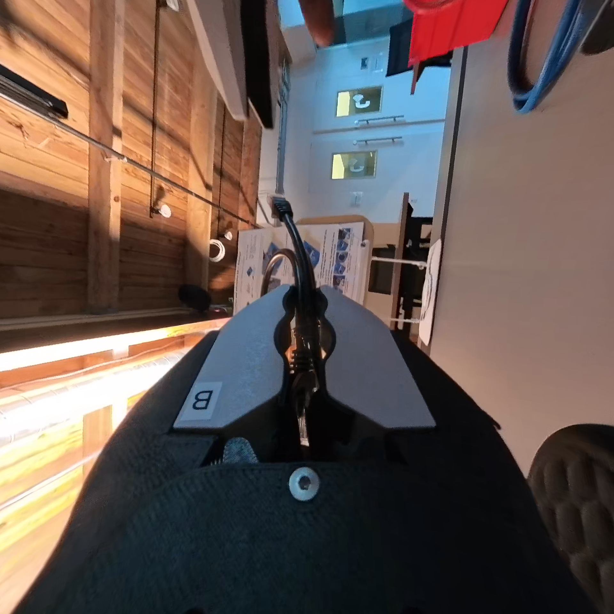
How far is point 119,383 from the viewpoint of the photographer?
77.00 inches

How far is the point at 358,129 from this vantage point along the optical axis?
15.144 feet

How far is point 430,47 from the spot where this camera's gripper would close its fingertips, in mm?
444

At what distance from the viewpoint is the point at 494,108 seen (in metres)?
0.31

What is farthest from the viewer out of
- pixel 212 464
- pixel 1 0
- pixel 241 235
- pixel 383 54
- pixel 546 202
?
pixel 383 54

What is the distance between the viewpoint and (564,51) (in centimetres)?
17.1

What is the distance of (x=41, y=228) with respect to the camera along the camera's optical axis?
2.05m

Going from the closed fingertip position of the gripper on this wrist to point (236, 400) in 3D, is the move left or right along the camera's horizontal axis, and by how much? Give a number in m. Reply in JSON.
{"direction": "left", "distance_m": 0.018}

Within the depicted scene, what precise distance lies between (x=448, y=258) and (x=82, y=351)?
5.986 feet

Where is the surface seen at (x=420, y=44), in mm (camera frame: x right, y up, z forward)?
(154, 357, 350)

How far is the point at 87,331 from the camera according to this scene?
5.400ft

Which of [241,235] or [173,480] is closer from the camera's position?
[173,480]

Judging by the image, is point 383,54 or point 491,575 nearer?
point 491,575

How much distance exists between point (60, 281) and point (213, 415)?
299.6 cm

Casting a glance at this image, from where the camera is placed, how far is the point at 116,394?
1938 mm

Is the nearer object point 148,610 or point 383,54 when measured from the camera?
point 148,610

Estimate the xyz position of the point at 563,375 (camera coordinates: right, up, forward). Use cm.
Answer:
(14.7, -3.9, 14.8)

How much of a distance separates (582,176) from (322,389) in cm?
20.0

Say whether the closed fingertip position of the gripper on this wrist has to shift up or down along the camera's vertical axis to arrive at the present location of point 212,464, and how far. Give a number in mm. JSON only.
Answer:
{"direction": "down", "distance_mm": 46}

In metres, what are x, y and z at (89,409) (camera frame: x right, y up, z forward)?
(-1.492, -0.702, 1.764)

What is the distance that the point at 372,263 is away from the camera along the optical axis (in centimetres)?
259.4

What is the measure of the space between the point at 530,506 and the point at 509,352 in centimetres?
20.1

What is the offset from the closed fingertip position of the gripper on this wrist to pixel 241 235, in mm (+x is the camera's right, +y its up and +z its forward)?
(-210, 221, 691)

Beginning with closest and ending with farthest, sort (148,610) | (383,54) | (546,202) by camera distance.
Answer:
(148,610)
(546,202)
(383,54)

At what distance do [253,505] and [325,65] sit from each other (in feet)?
21.27

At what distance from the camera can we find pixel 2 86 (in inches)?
59.39

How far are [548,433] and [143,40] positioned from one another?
4.23 metres
